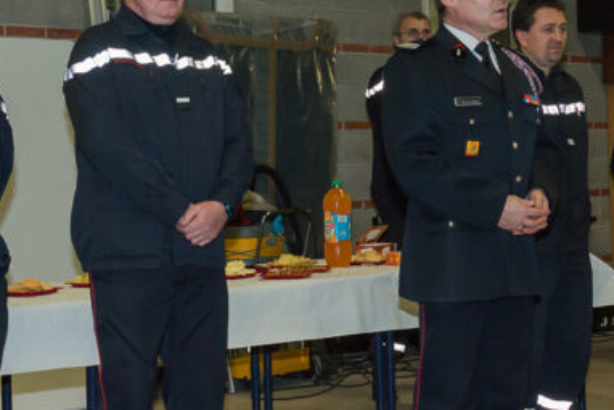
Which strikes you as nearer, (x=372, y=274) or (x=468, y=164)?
(x=468, y=164)

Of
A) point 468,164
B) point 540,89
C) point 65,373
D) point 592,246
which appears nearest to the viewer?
point 468,164

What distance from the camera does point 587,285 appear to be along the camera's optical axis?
3.90m

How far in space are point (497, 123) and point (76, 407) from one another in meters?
3.33

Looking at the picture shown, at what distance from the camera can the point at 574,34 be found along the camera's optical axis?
829cm

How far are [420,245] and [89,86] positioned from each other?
1.01 meters

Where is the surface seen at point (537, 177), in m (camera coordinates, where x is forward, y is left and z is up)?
(3.12, -0.63, 0.07)

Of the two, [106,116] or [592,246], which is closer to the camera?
[106,116]

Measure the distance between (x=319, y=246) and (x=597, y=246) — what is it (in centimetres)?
284

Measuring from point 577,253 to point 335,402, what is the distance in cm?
212

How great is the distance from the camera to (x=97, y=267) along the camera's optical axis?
3136mm

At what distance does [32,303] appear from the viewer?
11.3ft

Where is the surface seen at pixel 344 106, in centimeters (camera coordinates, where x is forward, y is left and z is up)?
(718, -24, 61)

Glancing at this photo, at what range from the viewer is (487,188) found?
2.86 meters

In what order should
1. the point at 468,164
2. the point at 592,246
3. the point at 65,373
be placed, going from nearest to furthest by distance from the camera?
1. the point at 468,164
2. the point at 65,373
3. the point at 592,246

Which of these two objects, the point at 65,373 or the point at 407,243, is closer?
the point at 407,243

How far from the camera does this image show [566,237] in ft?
12.4

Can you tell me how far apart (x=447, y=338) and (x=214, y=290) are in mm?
716

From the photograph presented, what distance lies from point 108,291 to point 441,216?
3.01ft

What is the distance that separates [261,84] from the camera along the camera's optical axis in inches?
248

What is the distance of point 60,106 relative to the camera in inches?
223

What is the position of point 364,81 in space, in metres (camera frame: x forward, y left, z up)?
(7.25, -0.36, 0.78)

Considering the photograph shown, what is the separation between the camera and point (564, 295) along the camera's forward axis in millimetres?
3853
